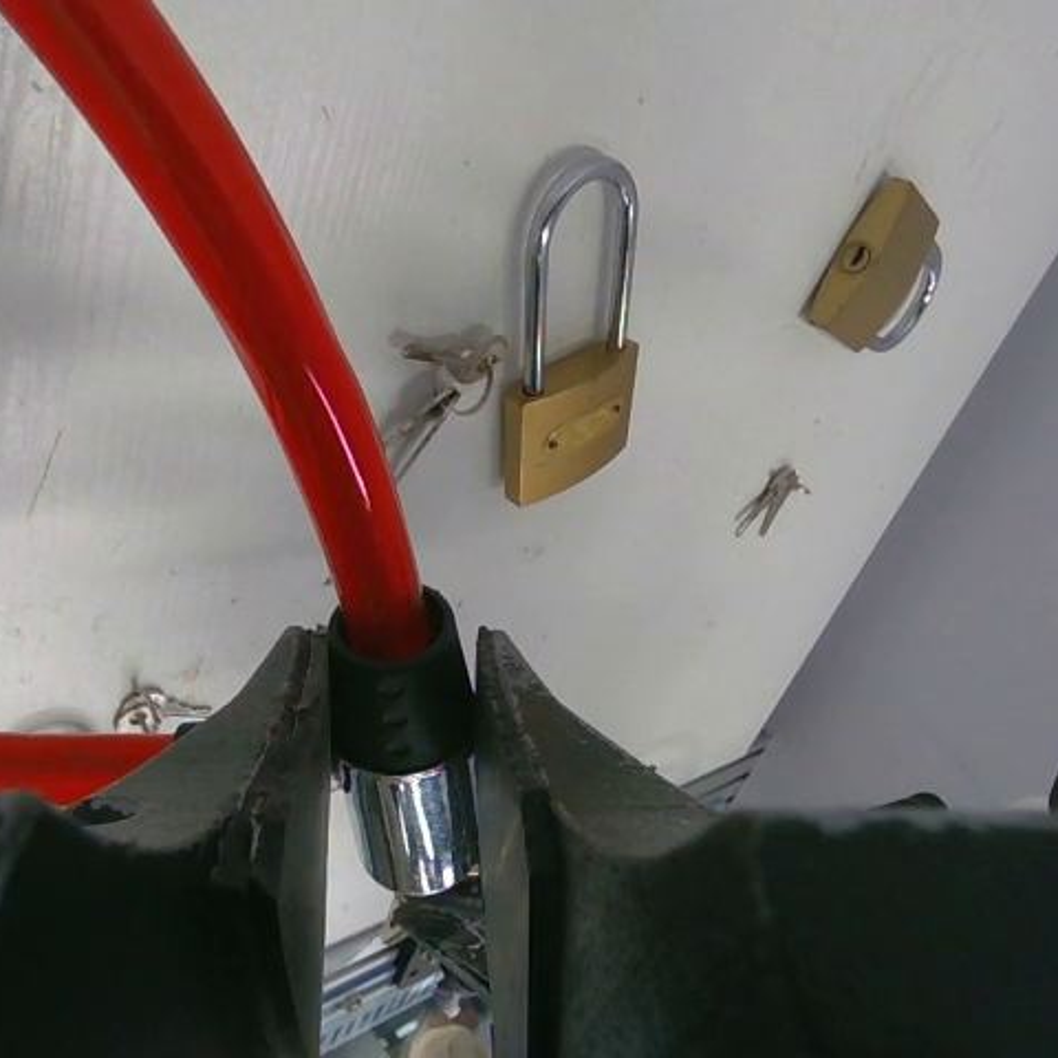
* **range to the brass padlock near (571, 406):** 29 cm
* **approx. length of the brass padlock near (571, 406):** 11 cm
